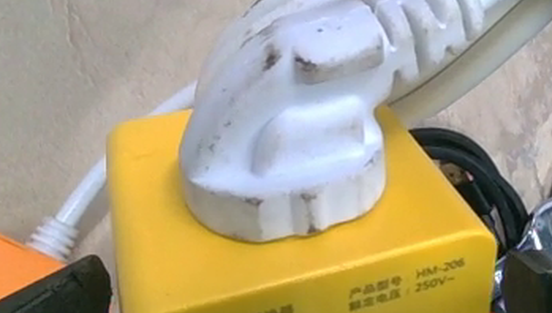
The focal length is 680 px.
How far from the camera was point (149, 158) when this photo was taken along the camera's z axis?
0.428 feet

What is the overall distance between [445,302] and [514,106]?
10.52 inches

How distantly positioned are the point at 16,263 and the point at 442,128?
7.42 inches

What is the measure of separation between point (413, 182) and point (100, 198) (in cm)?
16.3

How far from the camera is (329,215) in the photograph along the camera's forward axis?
109mm

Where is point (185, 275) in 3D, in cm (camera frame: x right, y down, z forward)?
(-1.3, 1.8, 10.6)

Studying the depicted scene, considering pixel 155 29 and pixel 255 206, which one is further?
pixel 155 29

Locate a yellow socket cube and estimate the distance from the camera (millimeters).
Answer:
(306, 288), 103 millimeters

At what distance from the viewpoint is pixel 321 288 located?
0.104 metres

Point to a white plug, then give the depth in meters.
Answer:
[290,128], 0.105 meters

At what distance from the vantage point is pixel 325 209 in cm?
10.8

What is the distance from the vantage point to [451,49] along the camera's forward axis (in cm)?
11.0

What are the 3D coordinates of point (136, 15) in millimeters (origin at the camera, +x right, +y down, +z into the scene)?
(-52, -54, 267)

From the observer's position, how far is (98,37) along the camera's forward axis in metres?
0.259

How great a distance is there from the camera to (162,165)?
0.421ft

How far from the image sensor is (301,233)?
109 millimetres

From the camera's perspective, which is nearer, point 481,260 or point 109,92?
point 481,260

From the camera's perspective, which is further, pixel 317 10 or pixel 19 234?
pixel 19 234

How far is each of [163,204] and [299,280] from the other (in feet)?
0.099
